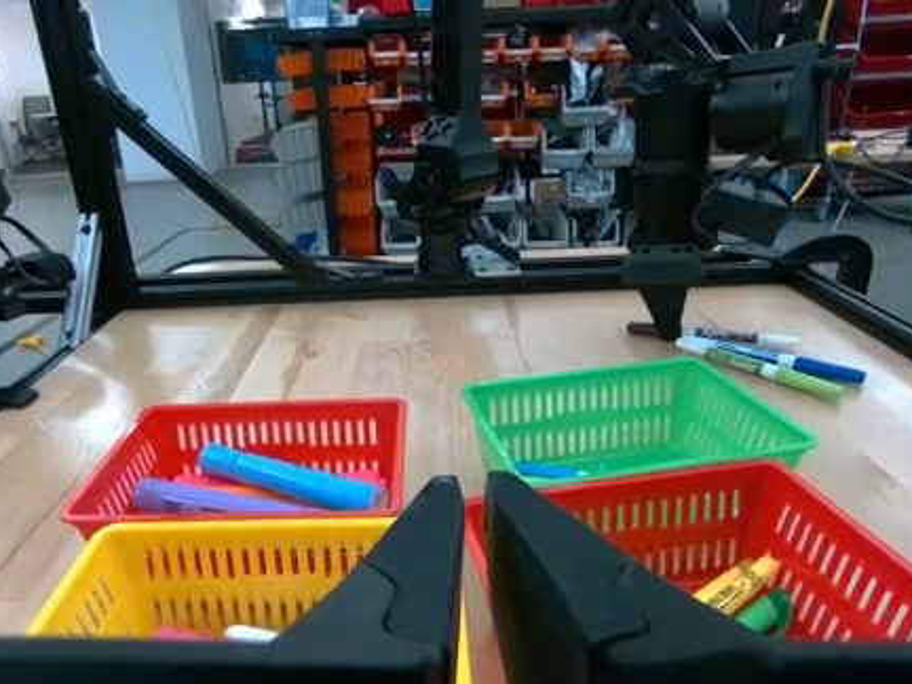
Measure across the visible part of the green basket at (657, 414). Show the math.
Actual size ≈ 15.2 cm
Edges: (478, 432), (773, 409)
Apparent size = √((773 - 478)² + (432 - 409)²) = 296 px
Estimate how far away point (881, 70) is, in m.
3.437
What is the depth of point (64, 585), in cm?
25.5
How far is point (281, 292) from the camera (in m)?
0.760
